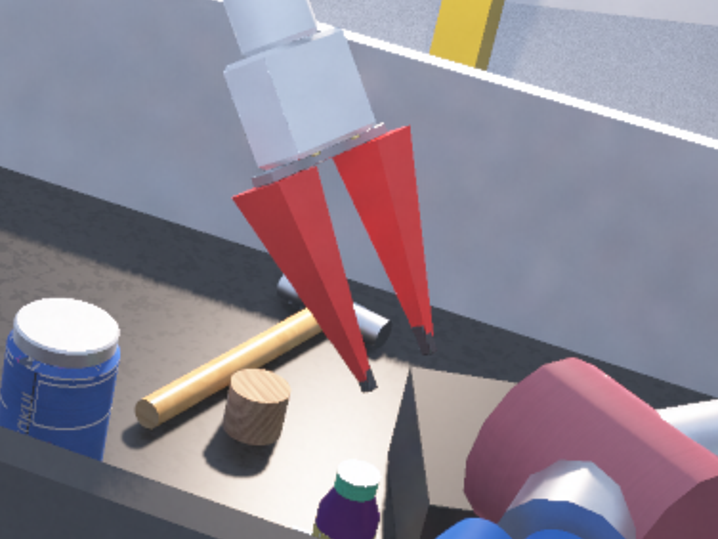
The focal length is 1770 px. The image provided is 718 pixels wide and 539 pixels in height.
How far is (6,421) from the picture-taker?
4.148 ft

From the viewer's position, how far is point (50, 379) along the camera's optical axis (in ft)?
4.041

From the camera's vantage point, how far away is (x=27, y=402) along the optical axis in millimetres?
1245

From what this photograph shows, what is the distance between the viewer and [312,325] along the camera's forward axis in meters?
1.559

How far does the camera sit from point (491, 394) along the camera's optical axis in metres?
1.390

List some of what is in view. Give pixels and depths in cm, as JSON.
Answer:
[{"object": "cylinder", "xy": [256, 406], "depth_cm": 139.6}, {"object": "jar", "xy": [60, 375], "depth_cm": 123.2}]

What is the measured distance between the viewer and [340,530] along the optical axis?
3.971 feet

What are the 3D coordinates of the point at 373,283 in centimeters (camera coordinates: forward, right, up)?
(175.6, 1.4, -1.4)

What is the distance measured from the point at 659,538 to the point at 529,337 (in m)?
0.808

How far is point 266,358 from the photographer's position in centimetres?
150.5

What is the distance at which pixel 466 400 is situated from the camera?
137.4 centimetres

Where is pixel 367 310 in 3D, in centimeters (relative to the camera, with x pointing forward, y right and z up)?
(159.0, 0.8, -3.7)
